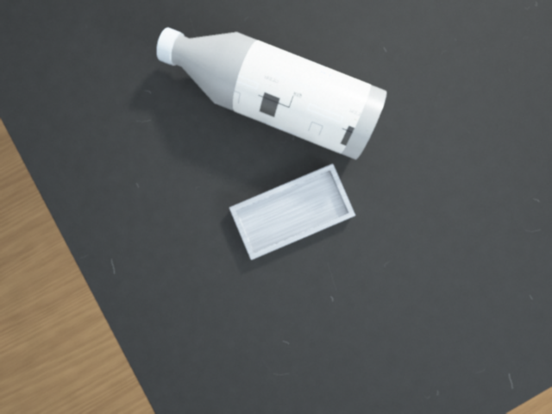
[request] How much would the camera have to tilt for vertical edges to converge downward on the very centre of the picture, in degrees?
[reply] about 3°
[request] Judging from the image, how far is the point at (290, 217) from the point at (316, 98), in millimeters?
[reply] about 118 millimeters
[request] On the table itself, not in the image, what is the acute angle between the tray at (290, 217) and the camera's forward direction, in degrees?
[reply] about 69°
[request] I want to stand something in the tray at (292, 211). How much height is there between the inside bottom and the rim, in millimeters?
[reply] about 10 millimeters
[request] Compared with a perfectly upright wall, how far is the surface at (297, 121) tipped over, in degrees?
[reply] about 35°
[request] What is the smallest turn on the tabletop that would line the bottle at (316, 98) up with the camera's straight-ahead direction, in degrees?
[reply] about 66°
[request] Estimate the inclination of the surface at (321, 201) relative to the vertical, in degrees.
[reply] about 90°
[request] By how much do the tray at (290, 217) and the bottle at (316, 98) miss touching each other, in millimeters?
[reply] about 13 millimeters
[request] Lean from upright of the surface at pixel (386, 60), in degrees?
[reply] about 90°
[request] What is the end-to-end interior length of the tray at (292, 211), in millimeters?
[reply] about 100 millimeters
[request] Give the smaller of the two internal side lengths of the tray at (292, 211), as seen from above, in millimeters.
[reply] about 45 millimeters
